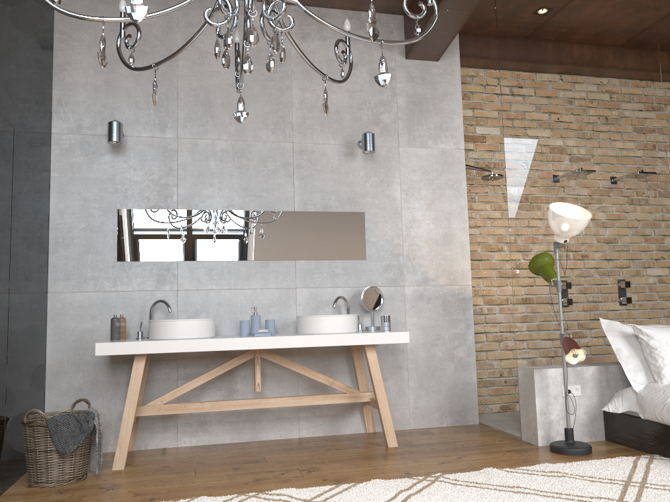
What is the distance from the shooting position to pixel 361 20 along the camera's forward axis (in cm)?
481

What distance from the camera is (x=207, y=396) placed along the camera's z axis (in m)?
4.22

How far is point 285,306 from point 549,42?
282cm

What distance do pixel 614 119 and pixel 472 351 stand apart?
2100 millimetres

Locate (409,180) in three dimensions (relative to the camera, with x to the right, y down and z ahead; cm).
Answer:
(60, -57, 475)

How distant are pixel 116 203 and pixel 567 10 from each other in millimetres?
3687

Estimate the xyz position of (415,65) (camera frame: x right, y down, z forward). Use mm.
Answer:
(670, -1541, 4874)

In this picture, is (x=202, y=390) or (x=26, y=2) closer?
(x=26, y=2)

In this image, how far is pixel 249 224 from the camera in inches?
174

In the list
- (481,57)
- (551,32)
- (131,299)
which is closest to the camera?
(131,299)

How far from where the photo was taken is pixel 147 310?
4.19m

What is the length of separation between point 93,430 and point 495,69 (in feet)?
14.8

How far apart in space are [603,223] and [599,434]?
59.9 inches

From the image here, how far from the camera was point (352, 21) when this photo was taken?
15.7 feet

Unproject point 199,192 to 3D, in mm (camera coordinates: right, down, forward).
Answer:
(-1007, -435, 4360)

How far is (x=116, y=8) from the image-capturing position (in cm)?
438

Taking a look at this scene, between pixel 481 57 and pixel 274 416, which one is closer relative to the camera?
pixel 274 416

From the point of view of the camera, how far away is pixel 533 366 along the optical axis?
161 inches

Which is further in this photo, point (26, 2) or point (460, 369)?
point (460, 369)

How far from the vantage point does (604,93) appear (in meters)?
4.51

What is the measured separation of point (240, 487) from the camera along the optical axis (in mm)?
3103

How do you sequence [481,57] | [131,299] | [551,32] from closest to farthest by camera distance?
[131,299] < [551,32] < [481,57]

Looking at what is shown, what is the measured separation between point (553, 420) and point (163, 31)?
3940 millimetres
